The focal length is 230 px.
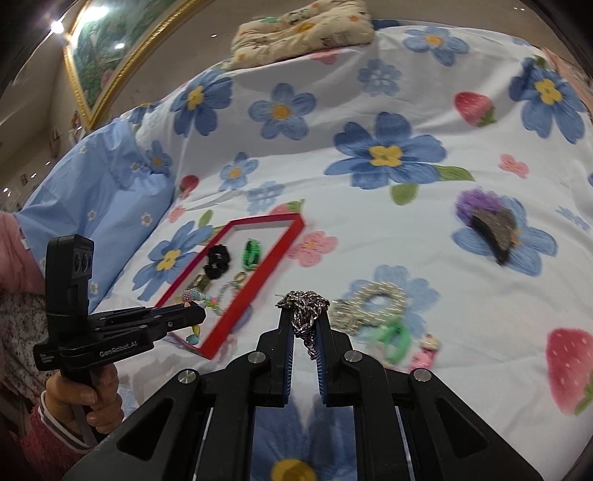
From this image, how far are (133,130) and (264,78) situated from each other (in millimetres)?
711

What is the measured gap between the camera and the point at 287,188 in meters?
0.530

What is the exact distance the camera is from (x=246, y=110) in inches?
20.90

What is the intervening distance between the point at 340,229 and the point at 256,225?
0.202 metres

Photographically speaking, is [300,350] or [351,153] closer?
[300,350]

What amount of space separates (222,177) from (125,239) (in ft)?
1.346

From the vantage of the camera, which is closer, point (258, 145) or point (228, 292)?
point (228, 292)

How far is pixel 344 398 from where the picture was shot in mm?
63

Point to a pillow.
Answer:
(304,29)

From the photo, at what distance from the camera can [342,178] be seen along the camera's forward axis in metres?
0.467

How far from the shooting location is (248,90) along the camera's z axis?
0.496 meters

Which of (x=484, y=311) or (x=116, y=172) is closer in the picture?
(x=484, y=311)

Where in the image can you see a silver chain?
(304,307)

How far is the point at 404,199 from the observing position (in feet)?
1.161

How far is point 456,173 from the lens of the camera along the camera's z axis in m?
0.354

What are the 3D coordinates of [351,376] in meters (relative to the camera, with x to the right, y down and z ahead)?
(0.018, 0.043, 0.070)

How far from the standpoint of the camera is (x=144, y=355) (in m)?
0.251

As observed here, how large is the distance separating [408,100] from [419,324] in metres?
0.519

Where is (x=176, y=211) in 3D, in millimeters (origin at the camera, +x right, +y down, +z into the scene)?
(-440, -150, 709)
